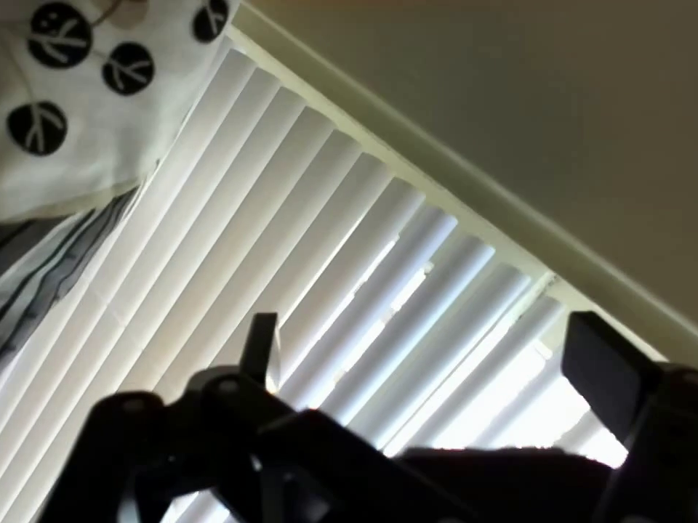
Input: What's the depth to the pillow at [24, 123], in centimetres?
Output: 20.6 centimetres
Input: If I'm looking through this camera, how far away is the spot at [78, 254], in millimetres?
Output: 247 millimetres
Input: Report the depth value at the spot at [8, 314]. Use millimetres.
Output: 225 millimetres
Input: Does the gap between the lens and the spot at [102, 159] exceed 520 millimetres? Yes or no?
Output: no
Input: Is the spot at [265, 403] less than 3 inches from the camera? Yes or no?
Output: no
